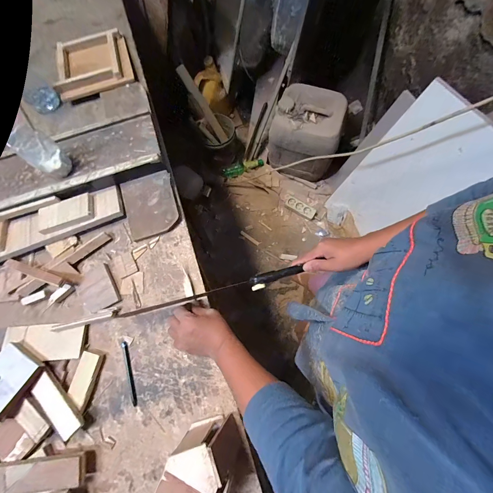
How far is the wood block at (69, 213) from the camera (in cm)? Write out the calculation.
Opposite edges: (37, 223), (93, 204)
Physical span ≈ 12.2 cm
Span in the image = sqrt((93 - 37)^2 + (223 - 204)^2) = 59 px
Focal length ≈ 250 px
Depth = focal length * physical span / span in the image = 250 * 12.2 / 59 = 51.7 cm
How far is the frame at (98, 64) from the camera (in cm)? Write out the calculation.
Opposite edges: (53, 86), (132, 66)
Physical span ≈ 20.4 cm
Span in the image = sqrt((132 - 53)^2 + (86 - 66)^2) = 81 px
Depth = focal length * physical span / span in the image = 250 * 20.4 / 81 = 63.0 cm
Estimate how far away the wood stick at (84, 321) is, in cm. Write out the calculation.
Opposite edges: (51, 330), (119, 311)
Physical span ≈ 13.6 cm
Span in the image = sqrt((119 - 51)^2 + (330 - 311)^2) = 71 px
Depth = focal length * physical span / span in the image = 250 * 13.6 / 71 = 47.9 cm
